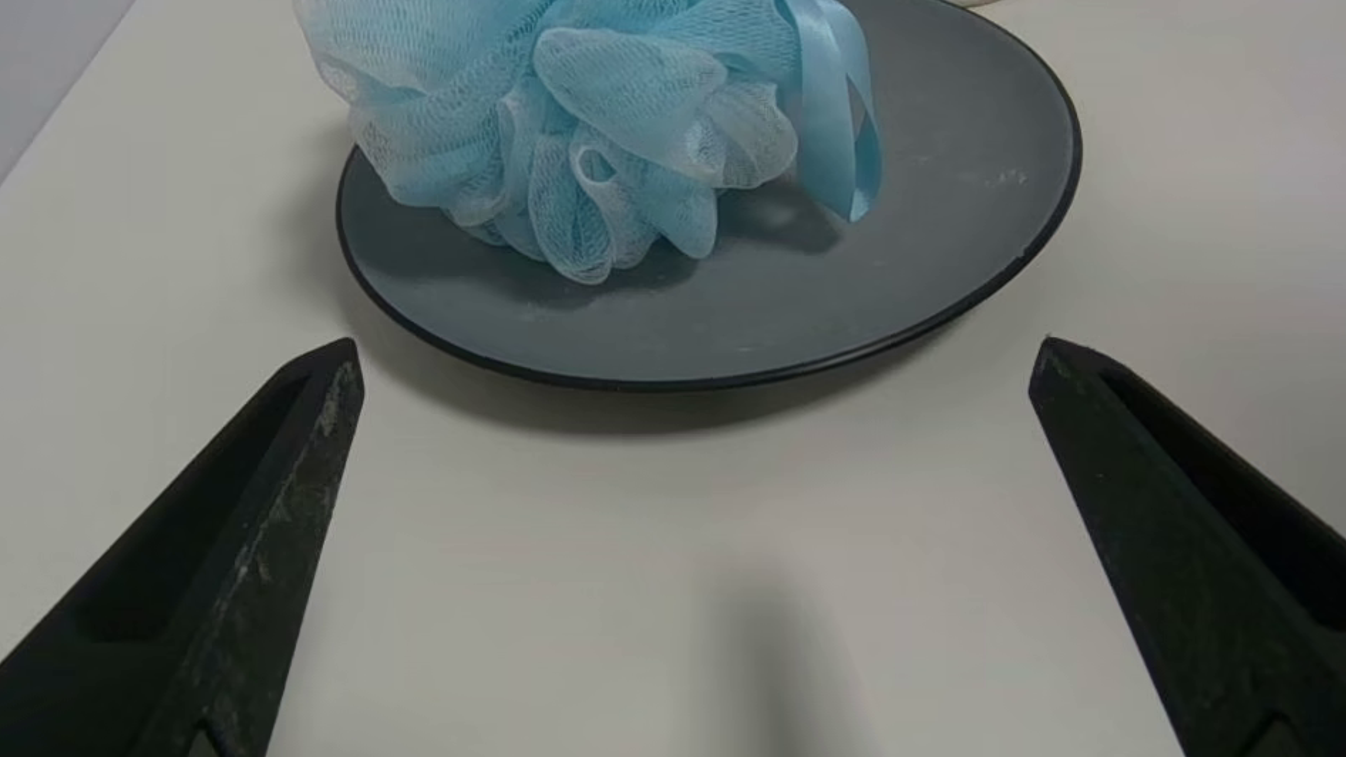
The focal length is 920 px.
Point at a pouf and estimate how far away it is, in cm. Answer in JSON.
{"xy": [581, 69], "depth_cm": 21.0}
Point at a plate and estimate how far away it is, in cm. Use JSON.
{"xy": [936, 197], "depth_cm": 26.8}
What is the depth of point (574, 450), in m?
0.237
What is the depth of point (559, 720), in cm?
18.8
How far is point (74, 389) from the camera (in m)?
0.282
